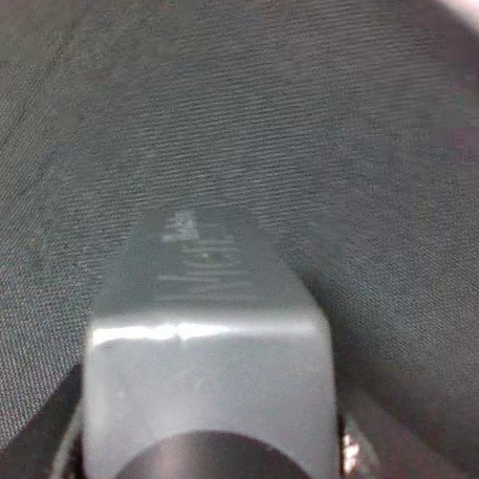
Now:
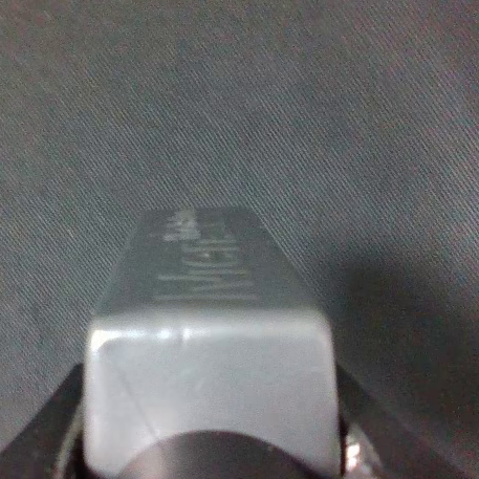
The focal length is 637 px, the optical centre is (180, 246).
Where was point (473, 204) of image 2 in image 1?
out of view
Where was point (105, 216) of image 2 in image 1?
hidden
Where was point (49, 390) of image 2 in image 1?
out of view
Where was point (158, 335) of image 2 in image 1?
moved
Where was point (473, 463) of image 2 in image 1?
out of view
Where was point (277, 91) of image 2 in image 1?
[406, 365]
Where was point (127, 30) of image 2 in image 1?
[278, 234]
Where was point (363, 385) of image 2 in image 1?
out of view
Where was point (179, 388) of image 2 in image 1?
moved
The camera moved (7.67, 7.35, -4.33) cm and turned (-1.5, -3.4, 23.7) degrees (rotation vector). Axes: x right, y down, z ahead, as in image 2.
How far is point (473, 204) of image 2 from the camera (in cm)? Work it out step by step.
Same point in image 1: out of view, so can't triangulate
Depth by eye ≈ 31.8 cm
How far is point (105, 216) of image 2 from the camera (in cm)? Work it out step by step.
Same point in image 1: hidden, so can't triangulate
Depth by eye ≈ 32.6 cm
